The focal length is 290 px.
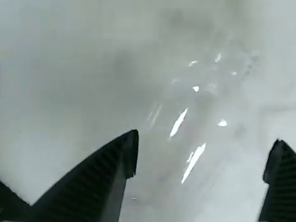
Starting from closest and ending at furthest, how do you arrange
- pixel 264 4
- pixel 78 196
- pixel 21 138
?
1. pixel 78 196
2. pixel 264 4
3. pixel 21 138

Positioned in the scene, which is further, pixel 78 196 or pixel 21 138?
pixel 21 138

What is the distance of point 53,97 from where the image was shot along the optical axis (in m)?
0.153

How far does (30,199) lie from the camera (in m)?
0.181

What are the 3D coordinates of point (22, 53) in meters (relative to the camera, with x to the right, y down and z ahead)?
(-0.062, -0.029, 0.145)

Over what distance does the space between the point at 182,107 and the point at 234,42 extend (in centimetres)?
4.2

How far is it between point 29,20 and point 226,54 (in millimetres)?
95

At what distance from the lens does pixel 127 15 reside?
13.3cm

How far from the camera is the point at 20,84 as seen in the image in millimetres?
153

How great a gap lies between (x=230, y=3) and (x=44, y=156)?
4.99 inches

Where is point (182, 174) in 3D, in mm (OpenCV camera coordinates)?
(20, 37, 168)

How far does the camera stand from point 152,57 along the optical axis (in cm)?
14.0

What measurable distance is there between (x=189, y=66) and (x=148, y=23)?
0.093 ft

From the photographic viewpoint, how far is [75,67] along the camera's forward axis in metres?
0.146

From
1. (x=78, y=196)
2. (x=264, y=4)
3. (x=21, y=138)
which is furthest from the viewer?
(x=21, y=138)

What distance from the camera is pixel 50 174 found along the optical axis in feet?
0.565

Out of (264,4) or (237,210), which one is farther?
(237,210)

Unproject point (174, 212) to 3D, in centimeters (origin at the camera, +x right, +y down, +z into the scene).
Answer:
(1.6, 6.3, 18.0)

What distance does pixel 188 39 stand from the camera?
0.136 m

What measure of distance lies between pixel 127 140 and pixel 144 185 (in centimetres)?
5.5

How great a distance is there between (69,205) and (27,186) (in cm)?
9.9

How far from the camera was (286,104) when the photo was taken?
0.477 ft

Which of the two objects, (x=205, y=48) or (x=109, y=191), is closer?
(x=109, y=191)
